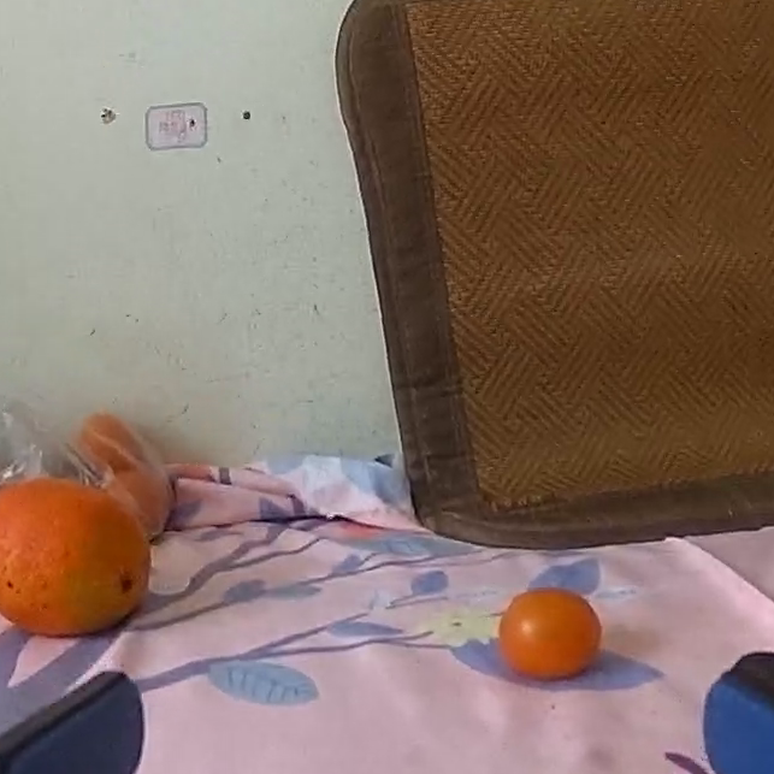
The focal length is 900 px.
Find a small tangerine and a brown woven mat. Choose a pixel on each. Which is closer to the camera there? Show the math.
Small tangerine: pixel (549, 634), depth: about 27.9 cm
Brown woven mat: pixel (679, 223), depth: about 47.2 cm
Compare the depths: 27.9 < 47.2
Answer: small tangerine
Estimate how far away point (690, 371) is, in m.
0.494
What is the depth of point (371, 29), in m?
0.432
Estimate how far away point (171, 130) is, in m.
0.449
